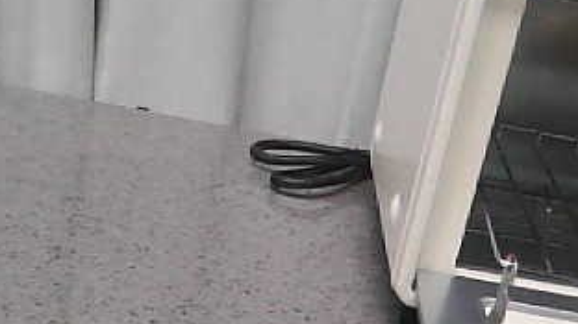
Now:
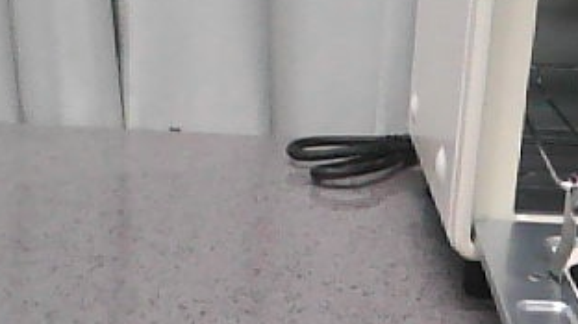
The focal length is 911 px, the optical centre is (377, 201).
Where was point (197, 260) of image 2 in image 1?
[152, 262]
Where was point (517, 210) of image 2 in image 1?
[459, 263]
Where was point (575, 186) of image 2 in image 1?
[512, 264]
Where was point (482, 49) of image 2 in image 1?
[447, 119]
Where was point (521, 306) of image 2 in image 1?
out of view
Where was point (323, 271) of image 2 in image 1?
[270, 289]
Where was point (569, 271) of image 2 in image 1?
out of view
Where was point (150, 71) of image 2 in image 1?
[126, 50]
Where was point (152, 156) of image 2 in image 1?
[118, 138]
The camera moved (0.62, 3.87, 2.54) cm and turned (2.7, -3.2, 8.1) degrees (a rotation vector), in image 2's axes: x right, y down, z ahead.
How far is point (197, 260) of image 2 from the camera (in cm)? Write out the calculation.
Same point in image 1: (152, 262)
Lens distortion: small
Corrected for the turn = (152, 262) rotated by (-2.7, 3.2, -8.1) degrees = (218, 332)
Parallax in y = 332 - 260 = 72 px
Pixels from centre = 332 - 201 = 131 px
Depth = (focal length · move down - pixels from centre · move ahead) / parallax = (911 · 3.87 - 131 · 2.54) / 72 = (3525.57 - 332.74) / 72 = 3192.83 / 72 = 44.3 cm
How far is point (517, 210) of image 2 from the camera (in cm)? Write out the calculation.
Same point in image 1: (459, 263)
Lens distortion: small
Corrected for the turn = (459, 263) rotated by (-2.7, 3.2, -8.1) degrees = (522, 291)
Parallax in y = 291 - 210 = 81 px
Pixels from centre = 291 - 201 = 90 px
Depth = (focal length · move down - pixels from centre · move ahead) / parallax = (911 · 3.87 - 90 · 2.54) / 81 = (3525.57 - 228.6) / 81 = 3296.97 / 81 = 40.7 cm
